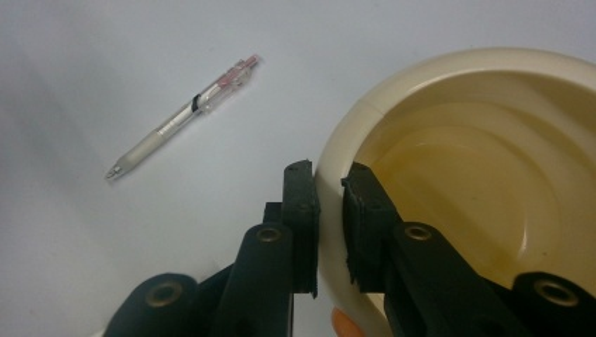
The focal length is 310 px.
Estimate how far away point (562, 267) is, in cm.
12.5
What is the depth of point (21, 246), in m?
0.24
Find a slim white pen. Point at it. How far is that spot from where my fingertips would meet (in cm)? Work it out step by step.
Where the fingertips would meet: pixel (321, 185), depth ≈ 11.2 cm
Slim white pen: pixel (204, 101), depth ≈ 23.3 cm
Forward = object depth - fingertip depth = 23.3 - 11.2 = 12.1 cm
Right of the fingertips ≈ -8.0 cm
Down from the fingertips ≈ -5.7 cm
Distance = sqrt(forward^2 + right^2 + down^2) = sqrt(12.1^2 + (-8.0)^2 + (-5.7)^2) = 15.6 cm
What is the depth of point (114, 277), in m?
0.22
